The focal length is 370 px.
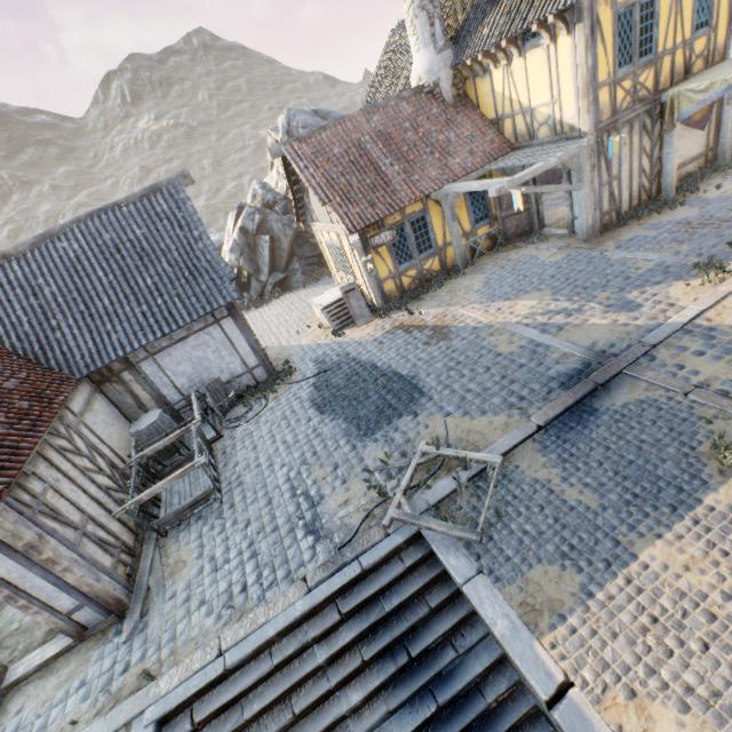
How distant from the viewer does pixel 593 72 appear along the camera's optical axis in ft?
30.7

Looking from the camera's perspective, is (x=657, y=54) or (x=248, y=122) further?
(x=248, y=122)

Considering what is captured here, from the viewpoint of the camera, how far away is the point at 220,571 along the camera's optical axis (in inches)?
254

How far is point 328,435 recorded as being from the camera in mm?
8422

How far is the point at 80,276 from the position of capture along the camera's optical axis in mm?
9359

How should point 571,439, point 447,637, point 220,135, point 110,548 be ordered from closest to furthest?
point 447,637, point 571,439, point 110,548, point 220,135

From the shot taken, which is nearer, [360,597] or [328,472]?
[360,597]

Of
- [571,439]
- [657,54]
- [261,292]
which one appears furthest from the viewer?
[261,292]

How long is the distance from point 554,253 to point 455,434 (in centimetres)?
801

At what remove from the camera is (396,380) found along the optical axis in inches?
363

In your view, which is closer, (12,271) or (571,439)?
(571,439)

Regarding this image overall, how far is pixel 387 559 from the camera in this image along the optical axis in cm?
566

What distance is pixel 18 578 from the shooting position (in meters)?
5.53

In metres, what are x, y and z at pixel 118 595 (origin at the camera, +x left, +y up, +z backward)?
(4.29, -3.97, -6.34)

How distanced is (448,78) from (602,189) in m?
6.29

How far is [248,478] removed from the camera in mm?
8203

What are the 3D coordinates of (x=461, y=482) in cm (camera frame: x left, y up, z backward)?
(-158, -192, -607)

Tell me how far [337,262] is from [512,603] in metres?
12.3

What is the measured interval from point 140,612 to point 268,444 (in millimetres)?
3850

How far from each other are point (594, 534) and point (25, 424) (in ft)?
30.9

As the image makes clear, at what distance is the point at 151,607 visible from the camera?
6359mm

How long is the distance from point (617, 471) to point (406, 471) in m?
3.25

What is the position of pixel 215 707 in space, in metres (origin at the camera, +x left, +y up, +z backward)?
(2.01, -4.57, -4.90)
